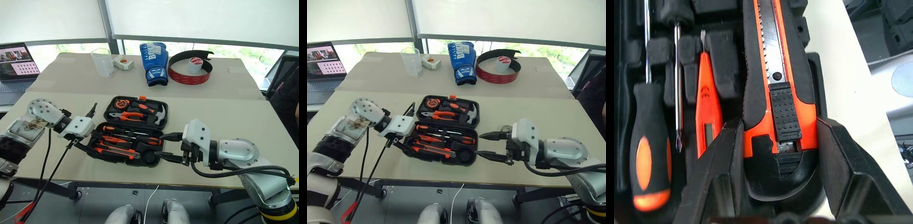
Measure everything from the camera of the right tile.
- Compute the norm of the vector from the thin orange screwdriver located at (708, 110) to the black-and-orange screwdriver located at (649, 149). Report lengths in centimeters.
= 4.2
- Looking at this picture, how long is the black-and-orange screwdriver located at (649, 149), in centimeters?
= 9.1
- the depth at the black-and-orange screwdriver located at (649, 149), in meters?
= 0.110
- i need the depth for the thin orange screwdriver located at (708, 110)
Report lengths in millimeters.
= 113
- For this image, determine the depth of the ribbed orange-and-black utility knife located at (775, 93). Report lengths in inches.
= 3.9
